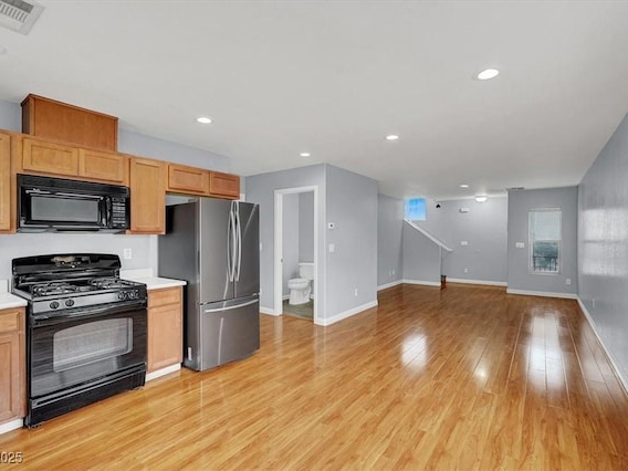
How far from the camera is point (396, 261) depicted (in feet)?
30.8

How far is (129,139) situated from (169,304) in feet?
6.04

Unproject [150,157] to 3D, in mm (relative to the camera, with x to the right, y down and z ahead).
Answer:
(-1856, -887, 3749)

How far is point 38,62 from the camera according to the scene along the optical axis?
2188mm

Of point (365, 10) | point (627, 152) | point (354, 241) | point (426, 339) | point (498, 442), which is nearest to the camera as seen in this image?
point (365, 10)

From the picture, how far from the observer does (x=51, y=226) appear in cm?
267

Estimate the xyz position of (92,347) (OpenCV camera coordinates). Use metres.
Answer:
(-1.83, 0.93, 2.72)

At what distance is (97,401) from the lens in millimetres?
2733

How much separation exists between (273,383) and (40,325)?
1.91 m

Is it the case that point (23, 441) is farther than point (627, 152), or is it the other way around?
point (627, 152)

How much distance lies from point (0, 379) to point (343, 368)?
2.77m

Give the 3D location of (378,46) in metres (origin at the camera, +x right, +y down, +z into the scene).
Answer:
(0.39, -1.14, 1.99)

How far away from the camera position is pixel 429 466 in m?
2.00

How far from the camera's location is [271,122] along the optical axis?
3.29 m

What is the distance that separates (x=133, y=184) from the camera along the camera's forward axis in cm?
320

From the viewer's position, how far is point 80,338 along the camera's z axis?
104 inches

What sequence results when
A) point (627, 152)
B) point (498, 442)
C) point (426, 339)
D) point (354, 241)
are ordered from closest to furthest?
point (498, 442), point (627, 152), point (426, 339), point (354, 241)

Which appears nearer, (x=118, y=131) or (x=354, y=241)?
(x=118, y=131)

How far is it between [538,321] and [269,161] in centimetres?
508

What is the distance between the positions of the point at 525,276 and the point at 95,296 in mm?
8520

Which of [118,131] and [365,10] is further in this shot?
[118,131]

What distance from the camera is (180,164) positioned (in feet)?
12.7

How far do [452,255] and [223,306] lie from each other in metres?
8.05
